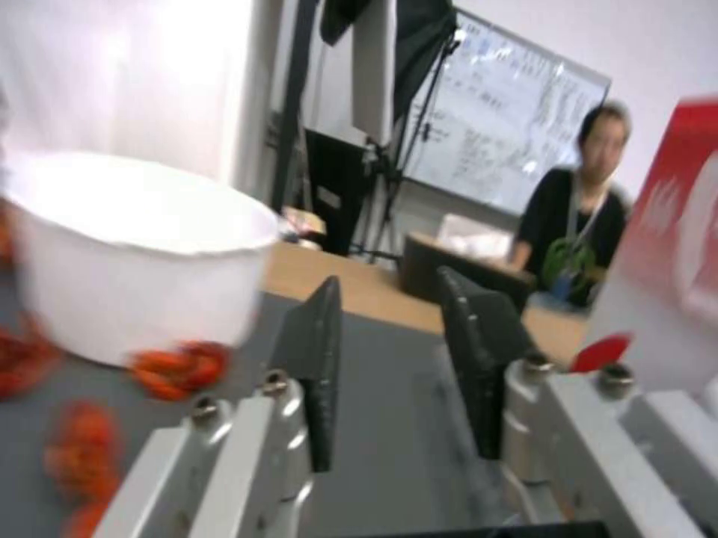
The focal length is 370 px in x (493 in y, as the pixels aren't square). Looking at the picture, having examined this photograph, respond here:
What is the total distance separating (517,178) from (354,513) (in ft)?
8.946

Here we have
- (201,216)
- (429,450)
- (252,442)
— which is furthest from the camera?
(201,216)

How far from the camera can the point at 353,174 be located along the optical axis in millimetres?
2398

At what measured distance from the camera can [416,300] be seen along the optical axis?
0.618m

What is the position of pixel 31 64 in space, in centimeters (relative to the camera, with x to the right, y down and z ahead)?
(-50.3, -24.2, 55.8)

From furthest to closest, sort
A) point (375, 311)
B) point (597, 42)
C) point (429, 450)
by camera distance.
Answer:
point (597, 42) > point (375, 311) > point (429, 450)

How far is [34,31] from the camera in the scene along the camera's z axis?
54.9cm

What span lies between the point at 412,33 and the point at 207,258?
109.9 cm

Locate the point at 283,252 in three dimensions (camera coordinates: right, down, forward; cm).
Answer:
(-12.9, -2.7, 63.7)

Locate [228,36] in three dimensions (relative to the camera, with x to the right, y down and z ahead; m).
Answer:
(-0.213, -0.293, 0.598)

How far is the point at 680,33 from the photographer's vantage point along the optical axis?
100.02 inches

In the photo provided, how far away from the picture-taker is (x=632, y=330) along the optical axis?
0.394m

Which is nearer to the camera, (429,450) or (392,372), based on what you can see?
(429,450)

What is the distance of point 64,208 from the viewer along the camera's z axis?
0.344 m

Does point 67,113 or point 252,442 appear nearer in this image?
point 252,442

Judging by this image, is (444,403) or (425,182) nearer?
(444,403)

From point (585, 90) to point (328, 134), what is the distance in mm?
1809

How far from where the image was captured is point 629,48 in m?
2.515

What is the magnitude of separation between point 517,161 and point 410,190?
770 millimetres

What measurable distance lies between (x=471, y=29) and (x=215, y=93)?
7.283 feet

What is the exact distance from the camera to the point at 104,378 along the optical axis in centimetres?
27.9

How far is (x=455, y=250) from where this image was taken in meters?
0.642
